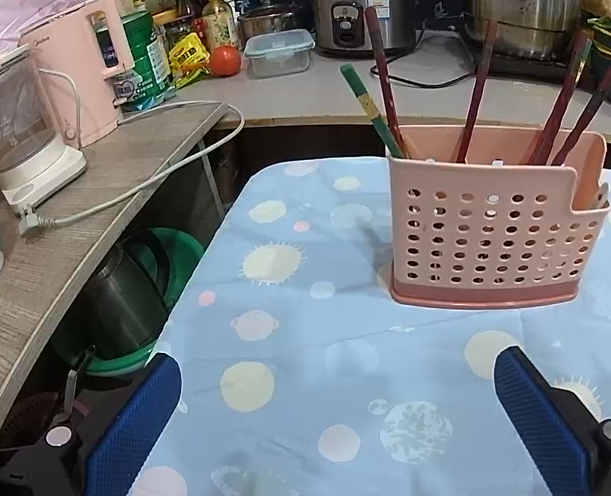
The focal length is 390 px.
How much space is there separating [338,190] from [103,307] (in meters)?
0.40

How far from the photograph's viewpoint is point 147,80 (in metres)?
0.69

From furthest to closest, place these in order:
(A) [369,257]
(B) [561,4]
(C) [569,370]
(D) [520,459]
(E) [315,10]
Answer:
(E) [315,10] → (B) [561,4] → (A) [369,257] → (C) [569,370] → (D) [520,459]

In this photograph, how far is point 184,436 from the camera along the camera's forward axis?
26.9 cm

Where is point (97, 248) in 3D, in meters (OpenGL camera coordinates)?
(-0.220, -0.002, -0.364)

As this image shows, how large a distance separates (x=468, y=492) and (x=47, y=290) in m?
0.40

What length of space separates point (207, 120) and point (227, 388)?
419 mm

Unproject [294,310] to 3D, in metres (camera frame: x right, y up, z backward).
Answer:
(-0.011, -0.058, -0.354)

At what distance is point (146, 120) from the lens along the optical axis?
0.62 metres

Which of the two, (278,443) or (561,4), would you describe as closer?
(278,443)

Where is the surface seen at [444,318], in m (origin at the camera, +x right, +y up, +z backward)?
(0.120, -0.063, -0.317)

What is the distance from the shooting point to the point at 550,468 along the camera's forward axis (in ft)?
0.21

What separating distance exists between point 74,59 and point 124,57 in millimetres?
92

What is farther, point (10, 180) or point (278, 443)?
point (10, 180)

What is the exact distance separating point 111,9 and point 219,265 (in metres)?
0.48

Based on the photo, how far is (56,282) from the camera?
0.33 m

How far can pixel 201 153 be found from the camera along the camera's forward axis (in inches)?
18.86

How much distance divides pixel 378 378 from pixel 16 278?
39.3cm

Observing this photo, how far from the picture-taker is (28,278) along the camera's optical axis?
1.115 feet

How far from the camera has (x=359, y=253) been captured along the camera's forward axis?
39.6 centimetres

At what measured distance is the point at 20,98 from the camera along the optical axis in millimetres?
513

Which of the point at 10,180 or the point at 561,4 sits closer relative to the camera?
the point at 10,180

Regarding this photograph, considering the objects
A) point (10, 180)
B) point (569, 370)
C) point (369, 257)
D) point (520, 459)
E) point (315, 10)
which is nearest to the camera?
point (520, 459)
